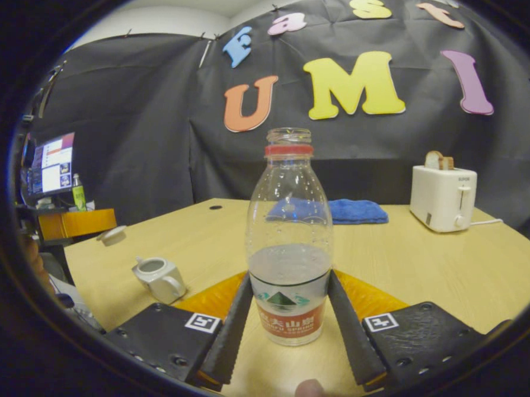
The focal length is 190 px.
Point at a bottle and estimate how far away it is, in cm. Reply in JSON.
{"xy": [289, 224], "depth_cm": 10.5}
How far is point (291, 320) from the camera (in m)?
0.11
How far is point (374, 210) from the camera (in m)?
0.57
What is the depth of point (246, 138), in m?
0.84
